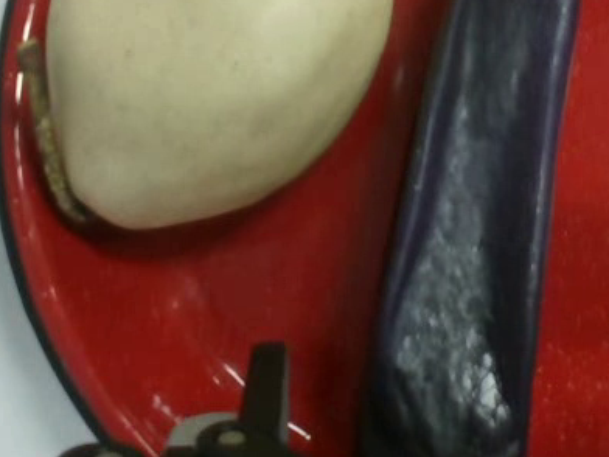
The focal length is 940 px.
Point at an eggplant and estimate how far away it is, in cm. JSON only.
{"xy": [446, 412], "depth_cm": 19.5}
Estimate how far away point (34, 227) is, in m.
0.212
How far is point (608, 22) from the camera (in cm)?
24.4
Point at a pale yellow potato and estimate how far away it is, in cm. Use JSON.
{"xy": [221, 3], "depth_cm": 19.2}
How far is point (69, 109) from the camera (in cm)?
20.3
